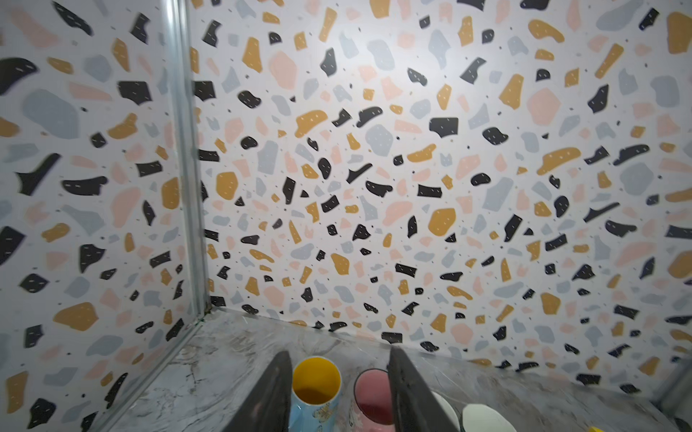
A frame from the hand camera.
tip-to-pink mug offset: right 60 mm, down 369 mm, forward 189 mm
